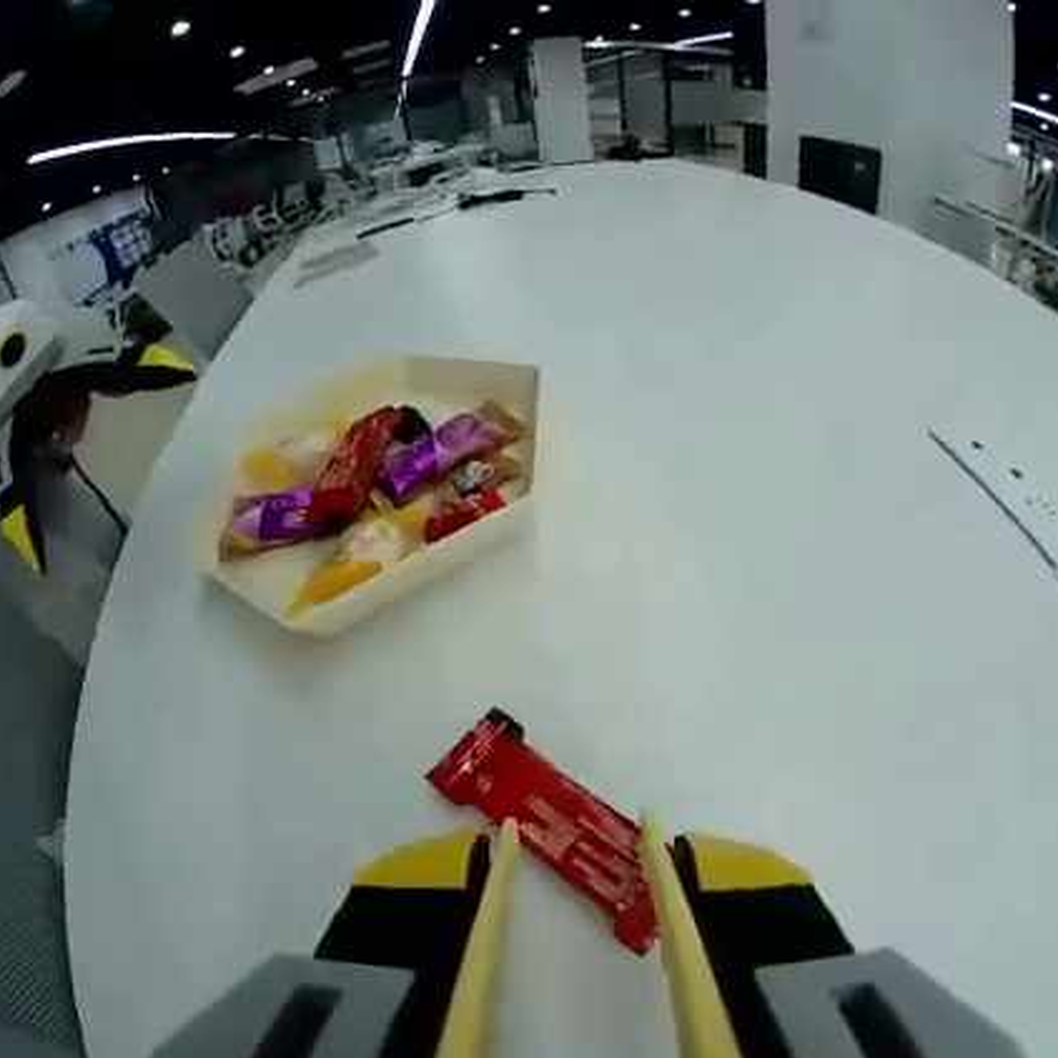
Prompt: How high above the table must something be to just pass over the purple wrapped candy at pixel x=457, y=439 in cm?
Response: ~3 cm

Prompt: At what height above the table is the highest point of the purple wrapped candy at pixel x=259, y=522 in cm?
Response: ~3 cm

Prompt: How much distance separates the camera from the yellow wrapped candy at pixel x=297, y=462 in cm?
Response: ~27 cm

